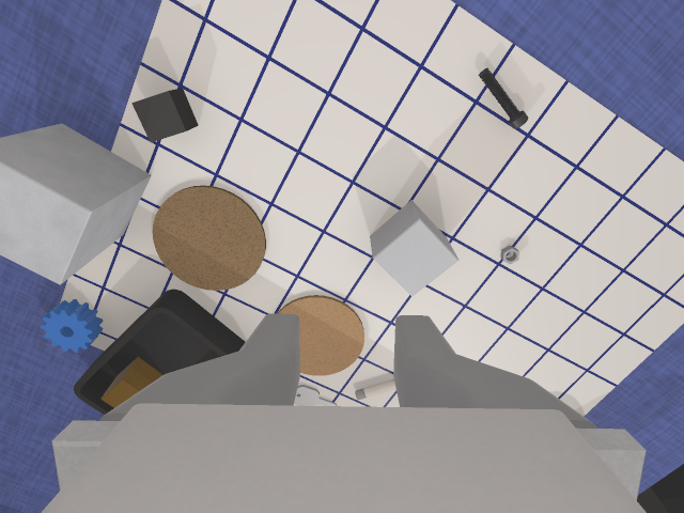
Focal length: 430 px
(1) what's the real distance the cube located at (165,114) to the bolt located at (503,99)
I need it in mm.
Solution: 236
(2) what's the real distance the nut located at (512,258) to the pen located at (375,389)
I need it in mm.
Solution: 177
(3) what's the real distance the spot at pixel (210,312) to the coaster located at (208,237)
I need it in mm.
Solution: 76
(4) what's the real distance the box located at (63,200) to the spot at pixel (122,76)
I need it in mm.
Solution: 111
(5) what's the real distance the spot at pixel (356,350) to the spot at pixel (189,91)
I need it in mm.
Solution: 258
